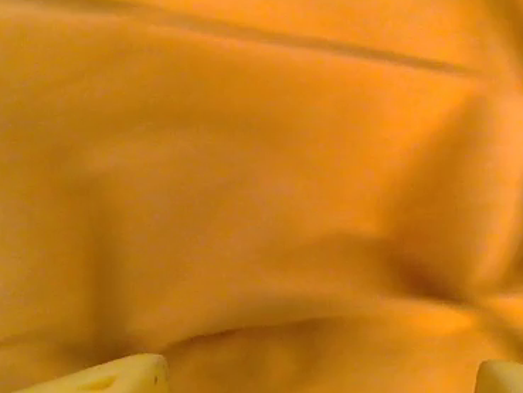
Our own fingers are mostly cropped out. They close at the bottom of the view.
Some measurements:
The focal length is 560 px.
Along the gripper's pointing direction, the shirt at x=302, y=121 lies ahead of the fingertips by 10.2 cm.
